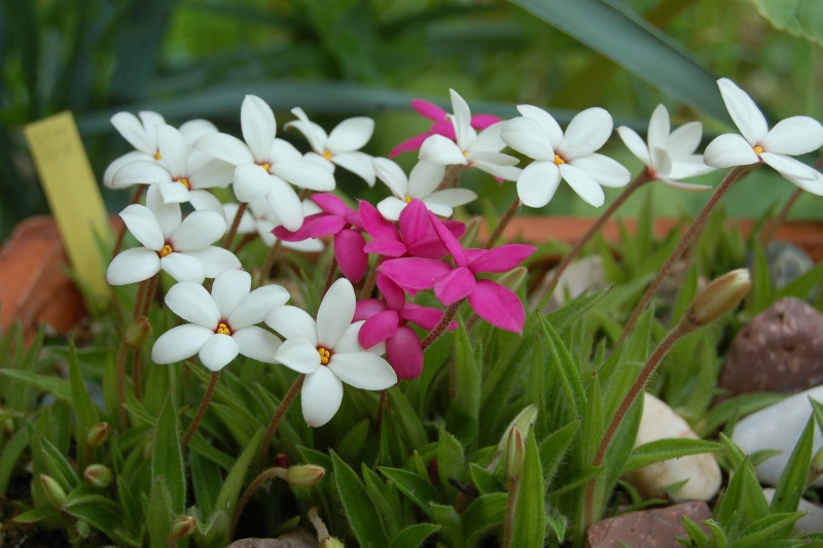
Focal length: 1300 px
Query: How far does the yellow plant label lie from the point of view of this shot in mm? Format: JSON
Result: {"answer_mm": 445}
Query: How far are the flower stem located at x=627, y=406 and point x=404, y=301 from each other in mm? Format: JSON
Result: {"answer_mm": 55}
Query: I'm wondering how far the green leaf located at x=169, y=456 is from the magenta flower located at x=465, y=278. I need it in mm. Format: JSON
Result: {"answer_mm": 89}
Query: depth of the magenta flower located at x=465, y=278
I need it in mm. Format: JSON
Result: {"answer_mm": 270}
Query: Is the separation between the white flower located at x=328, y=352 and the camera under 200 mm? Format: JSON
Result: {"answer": false}
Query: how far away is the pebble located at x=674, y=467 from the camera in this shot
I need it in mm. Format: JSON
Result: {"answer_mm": 346}
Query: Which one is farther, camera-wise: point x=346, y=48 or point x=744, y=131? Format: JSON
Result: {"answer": "point x=346, y=48"}
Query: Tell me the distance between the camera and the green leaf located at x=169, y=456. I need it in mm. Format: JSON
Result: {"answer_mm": 307}
